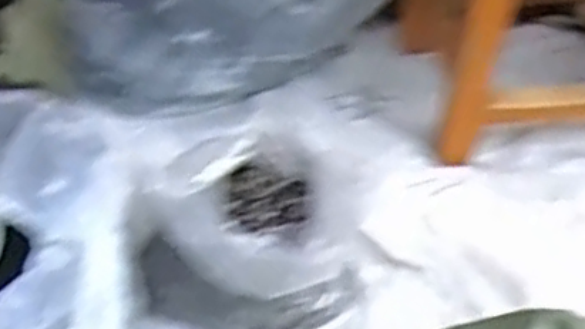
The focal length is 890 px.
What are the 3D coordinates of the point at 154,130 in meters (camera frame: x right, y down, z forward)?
(-0.159, -0.040, 1.022)

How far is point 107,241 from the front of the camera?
2.467ft

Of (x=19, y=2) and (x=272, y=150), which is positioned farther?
(x=19, y=2)

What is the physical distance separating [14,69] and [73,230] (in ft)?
1.23

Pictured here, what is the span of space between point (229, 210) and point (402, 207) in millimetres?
193

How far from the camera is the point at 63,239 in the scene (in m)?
0.74

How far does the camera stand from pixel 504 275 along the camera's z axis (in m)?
0.90

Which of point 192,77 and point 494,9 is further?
point 192,77

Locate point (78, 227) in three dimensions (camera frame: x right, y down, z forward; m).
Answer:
(-0.178, 0.052, 0.747)

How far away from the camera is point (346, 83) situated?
1.05 m

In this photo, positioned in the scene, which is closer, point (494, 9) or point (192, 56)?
point (494, 9)

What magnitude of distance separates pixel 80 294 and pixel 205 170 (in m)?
0.16

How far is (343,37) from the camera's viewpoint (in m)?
1.06

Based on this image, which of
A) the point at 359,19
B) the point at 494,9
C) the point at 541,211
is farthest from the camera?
the point at 359,19

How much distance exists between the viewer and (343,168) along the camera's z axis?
32.83 inches

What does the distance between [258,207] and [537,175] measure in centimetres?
33.4

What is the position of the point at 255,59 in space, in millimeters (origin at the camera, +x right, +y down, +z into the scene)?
(-42, -119, 996)

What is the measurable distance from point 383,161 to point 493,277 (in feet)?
0.55

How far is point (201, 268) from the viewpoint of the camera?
77.7cm

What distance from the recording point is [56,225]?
2.448ft

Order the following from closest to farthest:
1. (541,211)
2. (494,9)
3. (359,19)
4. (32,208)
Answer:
(32,208)
(494,9)
(541,211)
(359,19)

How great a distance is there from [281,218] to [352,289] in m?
0.10

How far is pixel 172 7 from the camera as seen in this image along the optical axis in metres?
0.95
